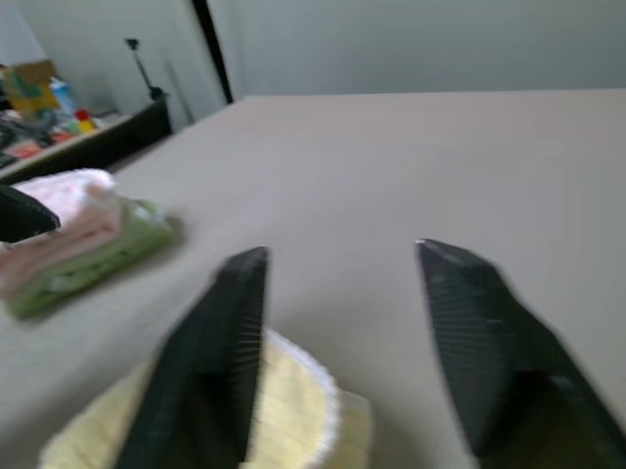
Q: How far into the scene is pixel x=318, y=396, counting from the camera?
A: approx. 180mm
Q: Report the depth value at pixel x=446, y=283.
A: approx. 84mm
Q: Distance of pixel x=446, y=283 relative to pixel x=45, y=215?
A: approx. 210mm
